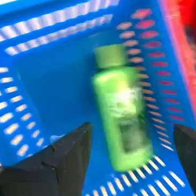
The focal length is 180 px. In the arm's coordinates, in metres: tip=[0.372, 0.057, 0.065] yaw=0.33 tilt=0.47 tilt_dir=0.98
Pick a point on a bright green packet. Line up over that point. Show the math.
Bright green packet: pixel (121, 125)
Spot straight below the gripper: (120, 124)
Gap right in the picture ≈ 0.001 m
Gap up in the picture ≈ -0.001 m
Picture right, in the arm's axes = (cos(yaw), sin(yaw)) = (cos(0.33), sin(0.33)) = (0.946, 0.324)
Picture up, in the arm's axes = (-sin(yaw), cos(yaw)) = (-0.324, 0.946)
Move = gap right * picture right + gap up * picture up = 0.001 * (0.946, 0.324) + (-0.001) * (-0.324, 0.946) = (0.001, -0.001) m
Goal = tip + move = (0.372, 0.057) + (0.001, -0.001) = (0.373, 0.056) m
Length of the move = sqrt(0.001^2 + (-0.001)^2) = 0.001 m
Lined up before moving (within 0.02 m)? 0.001 < 0.02, so yes
